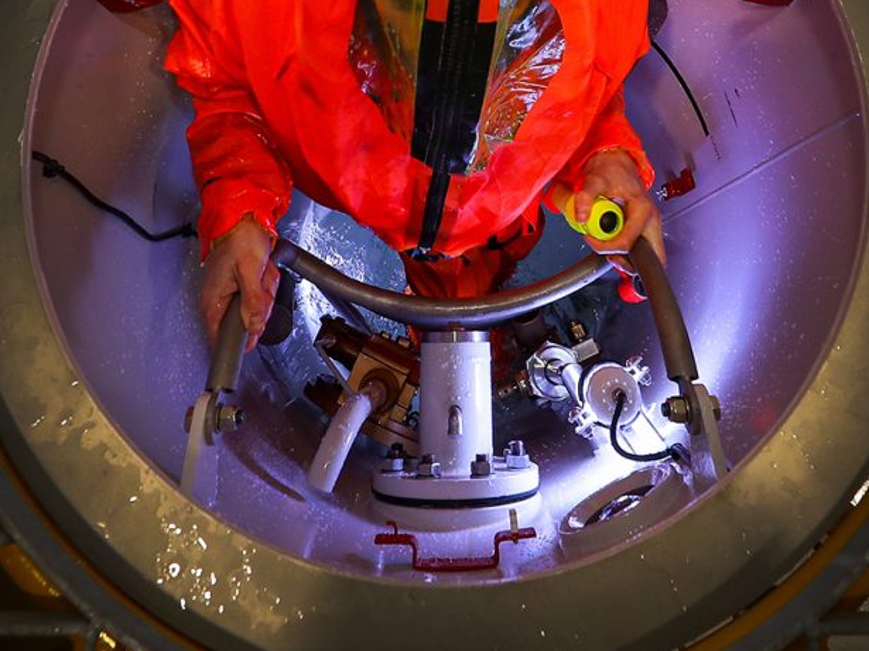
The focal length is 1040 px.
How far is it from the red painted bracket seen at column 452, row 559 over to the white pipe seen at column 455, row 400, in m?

about 0.224 meters

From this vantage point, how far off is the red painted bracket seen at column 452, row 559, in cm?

about 126.1 centimeters

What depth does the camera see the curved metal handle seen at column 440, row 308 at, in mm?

about 1360 millimeters

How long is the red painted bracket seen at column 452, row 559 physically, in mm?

about 193 millimeters

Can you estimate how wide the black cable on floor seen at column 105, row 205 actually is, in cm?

about 1.2 centimeters

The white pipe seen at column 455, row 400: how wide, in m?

about 0.101 meters

